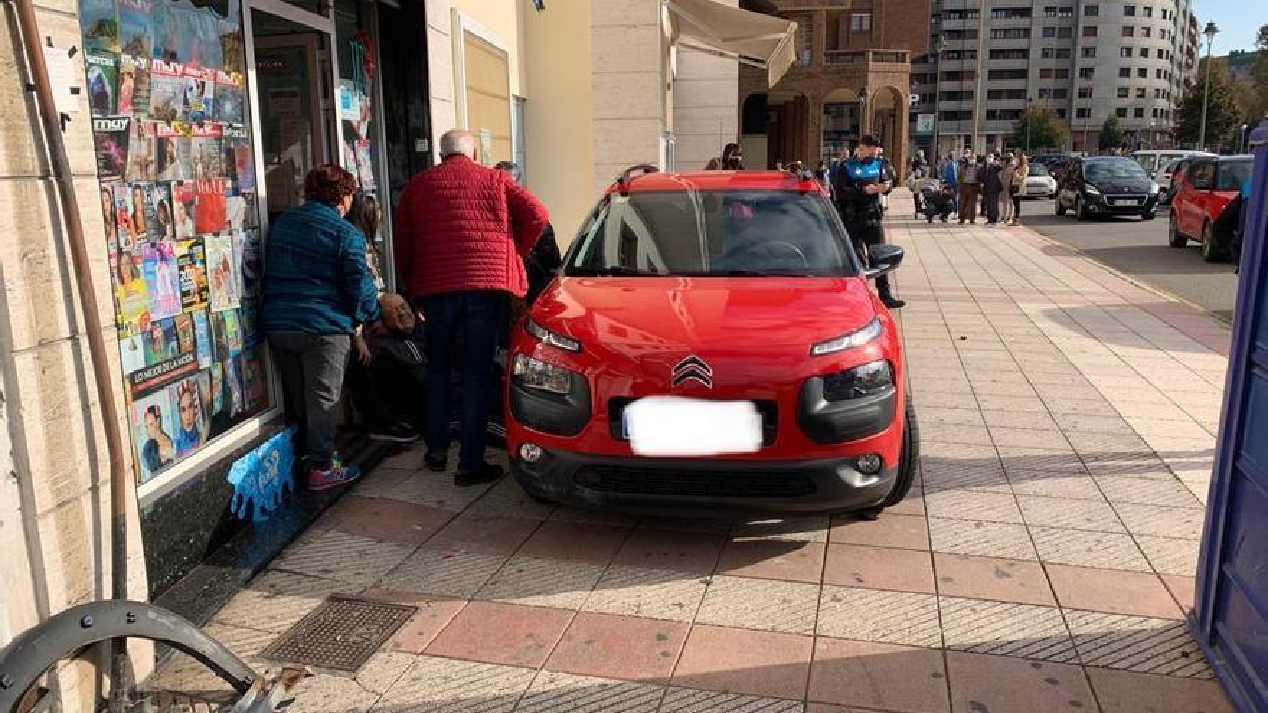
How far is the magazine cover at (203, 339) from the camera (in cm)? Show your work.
Opposite edges: (200, 309), (205, 368)
Real size ≈ 27.3 cm
Size in the image = sqrt((205 - 200)^2 + (368 - 309)^2) = 59 px
Focal length ≈ 910 px
Distance from the camera = focal length * real size / size in the image = 910 * 27.3 / 59 = 421.1 cm
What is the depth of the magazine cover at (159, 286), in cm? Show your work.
Opposite edges: (157, 242), (166, 318)
Real size ≈ 32.4 cm
Size in the image = sqrt((166 - 157)^2 + (318 - 242)^2) = 77 px
Distance from the camera = focal length * real size / size in the image = 910 * 32.4 / 77 = 382.9 cm
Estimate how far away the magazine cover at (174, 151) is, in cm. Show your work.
Opposite edges: (175, 122), (175, 181)
Real size ≈ 25.6 cm
Size in the image = 181 - 122 = 59 px
Distance from the camera = focal length * real size / size in the image = 910 * 25.6 / 59 = 394.8 cm
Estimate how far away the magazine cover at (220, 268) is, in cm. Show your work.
Opposite edges: (218, 236), (227, 310)
Real size ≈ 35.5 cm
Size in the image = sqrt((227 - 218)^2 + (310 - 236)^2) = 75 px
Distance from the camera = focal length * real size / size in the image = 910 * 35.5 / 75 = 430.7 cm
